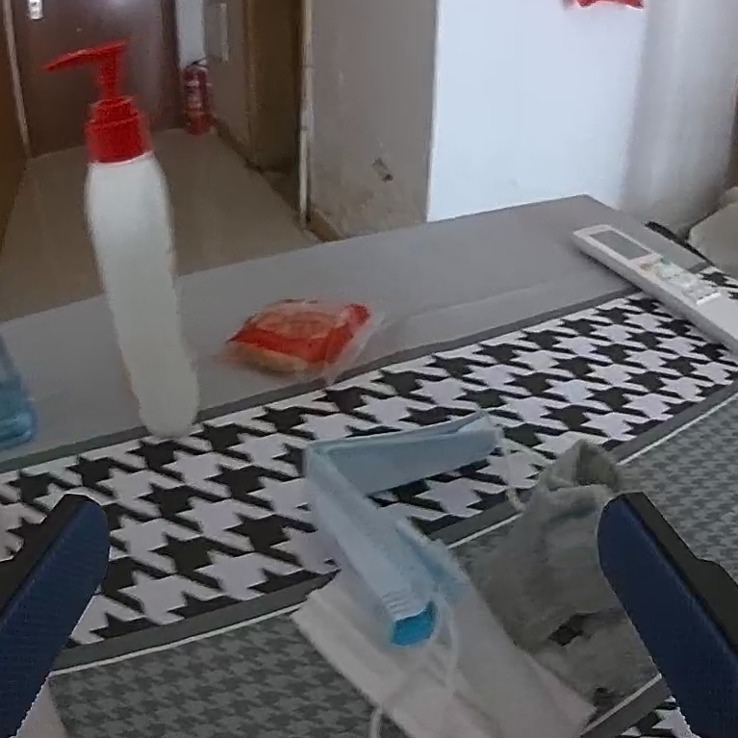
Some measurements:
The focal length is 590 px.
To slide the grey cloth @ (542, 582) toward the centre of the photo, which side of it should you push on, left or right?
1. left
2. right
2. right
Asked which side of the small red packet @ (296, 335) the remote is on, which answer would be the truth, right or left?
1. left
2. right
2. right
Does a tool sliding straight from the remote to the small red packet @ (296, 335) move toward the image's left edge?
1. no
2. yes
2. yes
